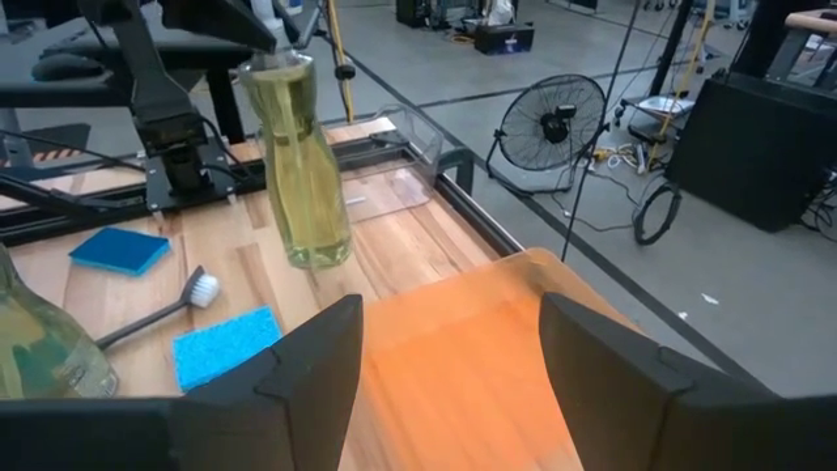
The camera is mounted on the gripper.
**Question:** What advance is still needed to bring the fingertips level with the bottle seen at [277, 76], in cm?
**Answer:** 26.0 centimeters.

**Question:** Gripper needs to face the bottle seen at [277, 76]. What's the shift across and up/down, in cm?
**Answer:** 11.9 centimeters to the left, then 5.8 centimeters up.

